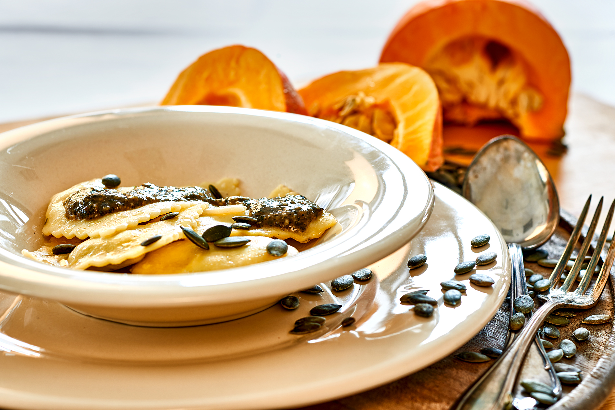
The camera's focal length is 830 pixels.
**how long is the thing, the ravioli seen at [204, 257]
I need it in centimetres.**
Roughly 7.0 centimetres at its longest.

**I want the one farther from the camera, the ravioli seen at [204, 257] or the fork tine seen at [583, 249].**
I'd go with the fork tine.

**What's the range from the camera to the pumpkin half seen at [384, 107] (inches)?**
It's about 21.7 inches away.

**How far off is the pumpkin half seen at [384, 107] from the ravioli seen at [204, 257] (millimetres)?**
Straight line: 241 millimetres.

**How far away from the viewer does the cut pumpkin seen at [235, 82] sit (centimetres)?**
Somewhere near 52.4 centimetres.

